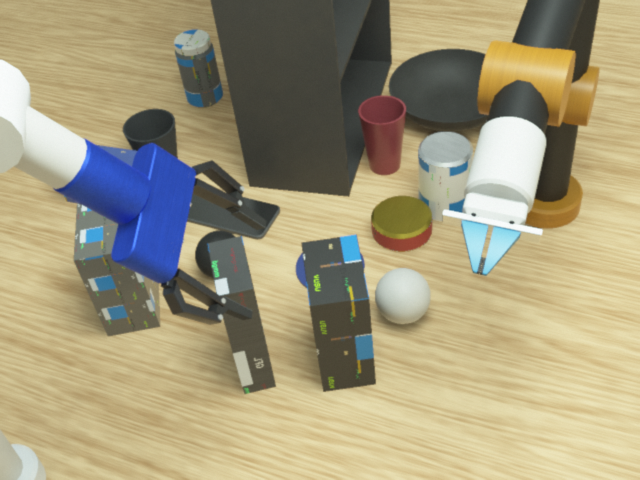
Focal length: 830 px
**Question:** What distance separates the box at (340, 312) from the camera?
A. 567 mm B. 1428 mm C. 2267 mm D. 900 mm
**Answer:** D.

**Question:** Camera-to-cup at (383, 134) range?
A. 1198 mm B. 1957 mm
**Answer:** A.

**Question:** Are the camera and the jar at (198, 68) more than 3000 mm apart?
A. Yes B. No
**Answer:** B.

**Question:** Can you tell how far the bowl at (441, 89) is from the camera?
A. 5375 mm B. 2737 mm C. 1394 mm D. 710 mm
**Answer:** C.

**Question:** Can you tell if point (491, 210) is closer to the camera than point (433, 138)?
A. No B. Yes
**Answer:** B.

